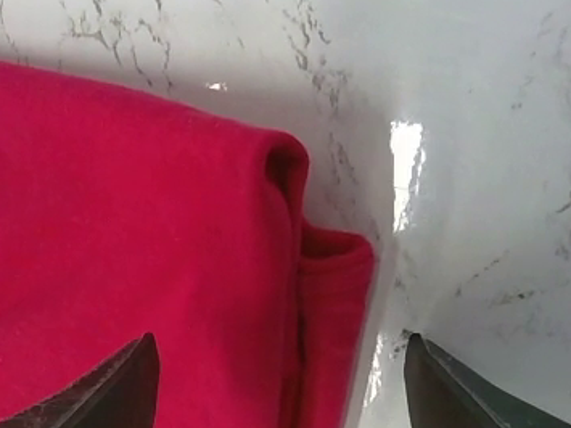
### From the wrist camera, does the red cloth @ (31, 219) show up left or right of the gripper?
left

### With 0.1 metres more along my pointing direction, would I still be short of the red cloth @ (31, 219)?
no

